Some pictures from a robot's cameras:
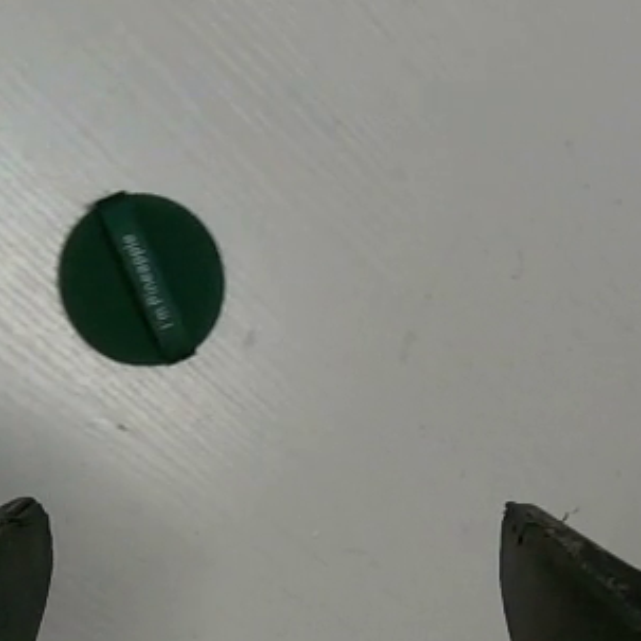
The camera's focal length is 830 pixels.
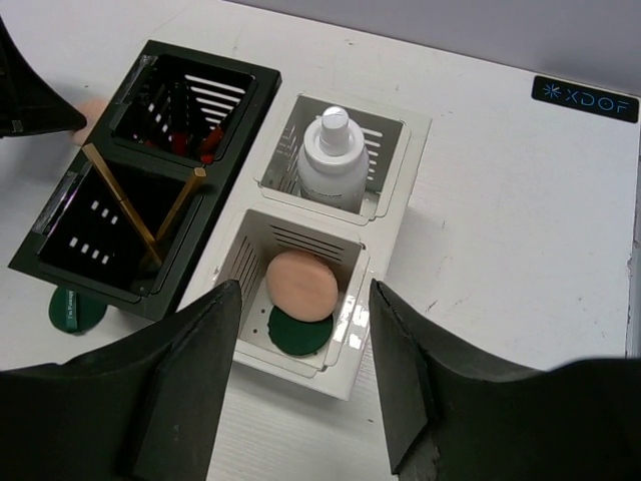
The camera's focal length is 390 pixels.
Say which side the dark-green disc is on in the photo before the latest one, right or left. left
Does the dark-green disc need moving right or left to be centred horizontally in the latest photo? right
